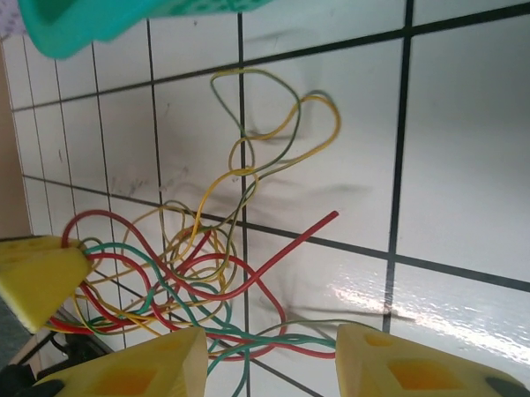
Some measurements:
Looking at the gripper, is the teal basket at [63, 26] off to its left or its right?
left
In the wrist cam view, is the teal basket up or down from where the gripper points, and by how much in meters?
0.078 up
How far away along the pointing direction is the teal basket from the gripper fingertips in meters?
0.074
